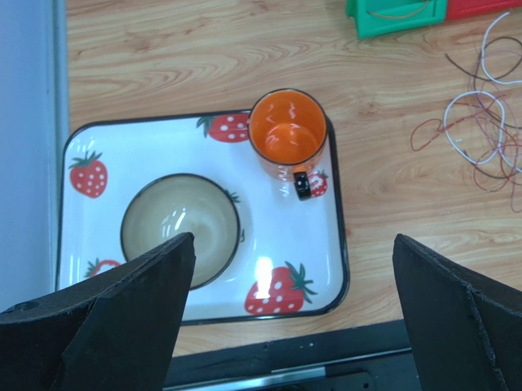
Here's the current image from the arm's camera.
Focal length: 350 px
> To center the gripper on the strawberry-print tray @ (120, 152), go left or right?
Left.
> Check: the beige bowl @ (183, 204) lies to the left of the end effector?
Yes.
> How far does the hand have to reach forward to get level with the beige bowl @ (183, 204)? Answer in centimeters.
17.8cm.
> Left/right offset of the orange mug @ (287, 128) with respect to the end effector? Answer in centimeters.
1.3cm left.
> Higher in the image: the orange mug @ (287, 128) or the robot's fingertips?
The orange mug @ (287, 128).
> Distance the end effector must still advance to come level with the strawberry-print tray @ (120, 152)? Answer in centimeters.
26.5cm.
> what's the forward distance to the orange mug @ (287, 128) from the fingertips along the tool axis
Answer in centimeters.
28.8cm.
